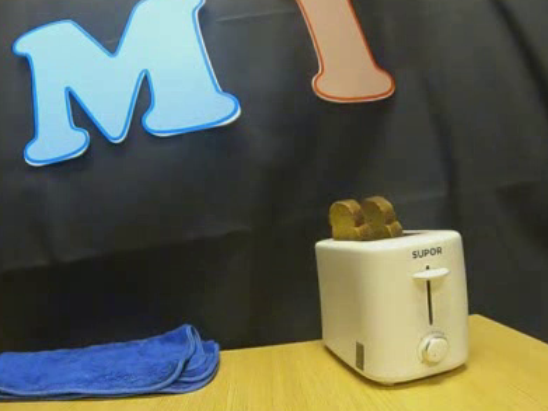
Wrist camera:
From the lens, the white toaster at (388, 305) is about 42.4 cm away.
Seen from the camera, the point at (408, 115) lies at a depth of 72.0 cm.
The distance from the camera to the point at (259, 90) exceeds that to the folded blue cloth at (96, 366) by 18.8 cm.
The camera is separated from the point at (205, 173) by 65.6 cm.
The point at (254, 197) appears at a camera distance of 66.0 cm.
